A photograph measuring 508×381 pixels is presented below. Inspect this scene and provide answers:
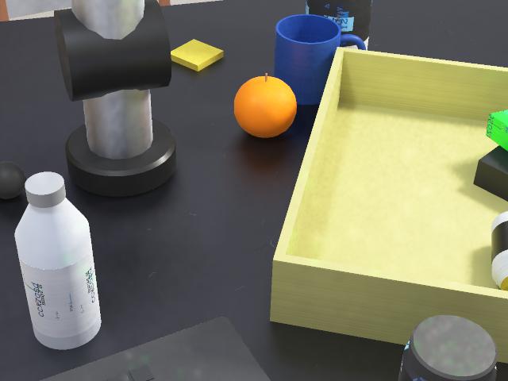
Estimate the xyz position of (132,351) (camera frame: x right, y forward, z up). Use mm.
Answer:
(-104, 706, -137)

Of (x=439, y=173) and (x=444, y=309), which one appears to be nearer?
(x=444, y=309)

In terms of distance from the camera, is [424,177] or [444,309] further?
[424,177]

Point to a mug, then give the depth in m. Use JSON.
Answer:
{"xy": [308, 58], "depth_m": 1.013}

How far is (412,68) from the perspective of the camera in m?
1.00

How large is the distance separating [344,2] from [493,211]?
1.125 ft

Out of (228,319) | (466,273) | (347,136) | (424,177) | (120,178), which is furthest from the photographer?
(347,136)

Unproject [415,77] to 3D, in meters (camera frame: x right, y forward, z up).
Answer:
(0.197, 1.011, 0.138)

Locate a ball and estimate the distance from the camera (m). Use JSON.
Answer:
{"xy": [11, 179], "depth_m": 0.863}

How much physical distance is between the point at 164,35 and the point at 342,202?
0.846ft

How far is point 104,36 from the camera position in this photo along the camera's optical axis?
2.626ft

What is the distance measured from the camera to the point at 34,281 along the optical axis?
676mm

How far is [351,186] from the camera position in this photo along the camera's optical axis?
91.3 cm

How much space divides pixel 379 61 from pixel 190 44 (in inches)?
11.24

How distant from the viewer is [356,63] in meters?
1.02

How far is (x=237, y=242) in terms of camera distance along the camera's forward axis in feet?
2.75

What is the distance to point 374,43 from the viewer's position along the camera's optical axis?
3.909 ft

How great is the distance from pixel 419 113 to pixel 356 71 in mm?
95

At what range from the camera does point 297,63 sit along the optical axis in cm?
102.0
